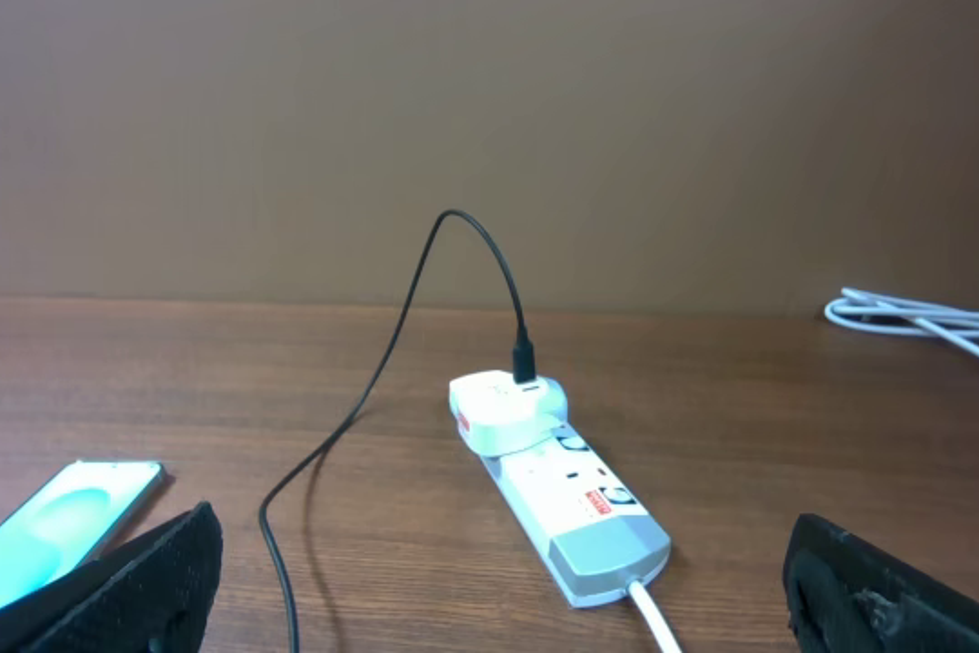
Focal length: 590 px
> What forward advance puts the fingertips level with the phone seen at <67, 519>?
Close to 0.191m.
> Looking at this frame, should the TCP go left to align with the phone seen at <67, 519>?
Yes
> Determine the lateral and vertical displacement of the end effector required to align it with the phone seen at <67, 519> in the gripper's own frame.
Shift 0.258m to the left and 0.176m down.
